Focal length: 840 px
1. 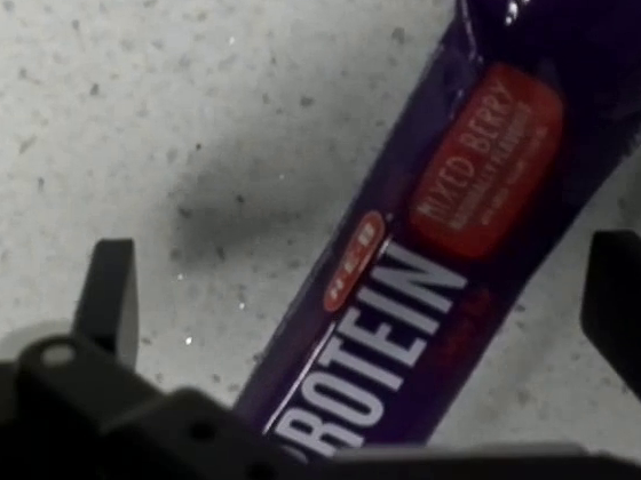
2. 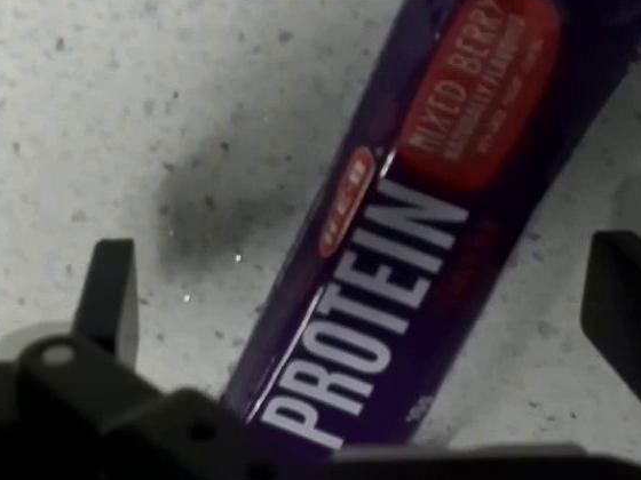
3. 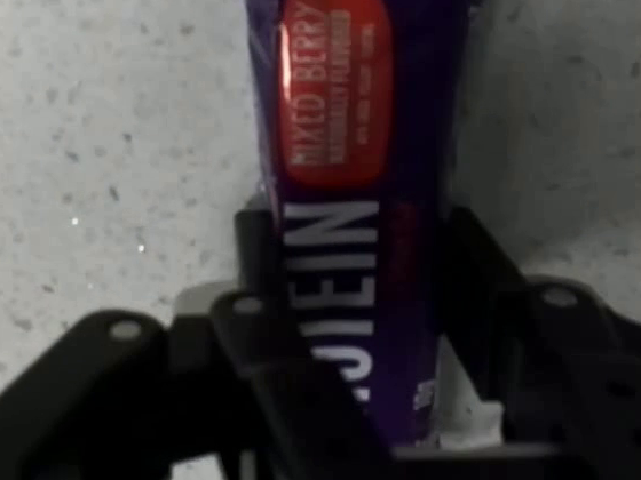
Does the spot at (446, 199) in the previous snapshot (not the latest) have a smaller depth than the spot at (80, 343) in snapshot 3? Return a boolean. false
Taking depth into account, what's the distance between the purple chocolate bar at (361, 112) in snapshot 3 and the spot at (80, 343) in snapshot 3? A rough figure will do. 2 inches
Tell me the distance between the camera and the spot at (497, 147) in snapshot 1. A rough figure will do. 6 inches
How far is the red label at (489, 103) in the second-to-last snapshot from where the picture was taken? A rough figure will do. 6 inches
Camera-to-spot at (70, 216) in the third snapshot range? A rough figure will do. 7 inches
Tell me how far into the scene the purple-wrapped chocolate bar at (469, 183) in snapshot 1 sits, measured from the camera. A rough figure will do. 6 inches
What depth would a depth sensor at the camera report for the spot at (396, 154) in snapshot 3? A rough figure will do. 6 inches
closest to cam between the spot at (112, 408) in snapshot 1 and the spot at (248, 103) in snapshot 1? the spot at (112, 408) in snapshot 1
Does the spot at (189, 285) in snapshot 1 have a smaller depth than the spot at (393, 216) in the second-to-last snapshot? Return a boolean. false
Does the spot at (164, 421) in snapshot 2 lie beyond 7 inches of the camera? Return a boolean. false
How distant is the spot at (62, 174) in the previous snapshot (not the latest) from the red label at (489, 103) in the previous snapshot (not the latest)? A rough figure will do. 3 inches
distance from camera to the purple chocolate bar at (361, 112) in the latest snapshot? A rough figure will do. 6 inches
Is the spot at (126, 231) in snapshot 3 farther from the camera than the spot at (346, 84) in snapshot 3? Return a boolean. true
